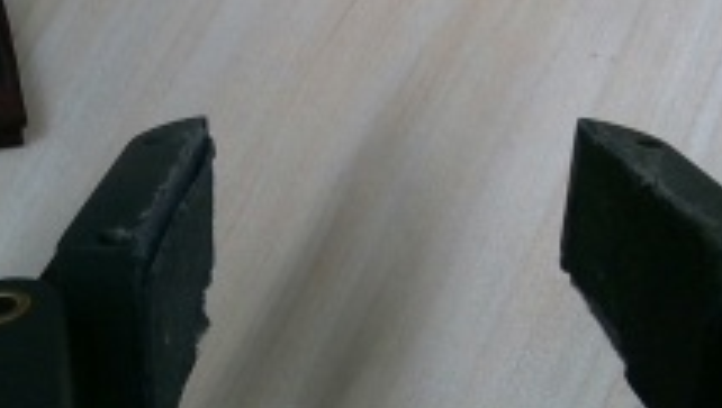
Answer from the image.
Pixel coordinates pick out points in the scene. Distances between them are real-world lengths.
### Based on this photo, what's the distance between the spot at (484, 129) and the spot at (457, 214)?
About 19 millimeters.

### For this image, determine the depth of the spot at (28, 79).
About 148 millimeters.

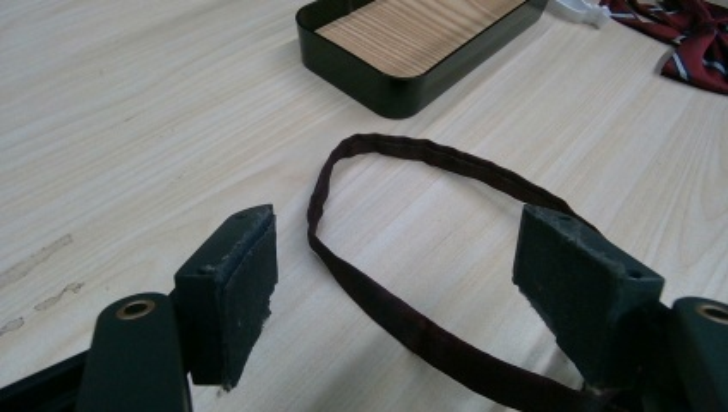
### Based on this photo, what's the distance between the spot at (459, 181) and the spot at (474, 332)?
About 81 millimeters.

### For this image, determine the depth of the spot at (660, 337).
About 65 millimeters.

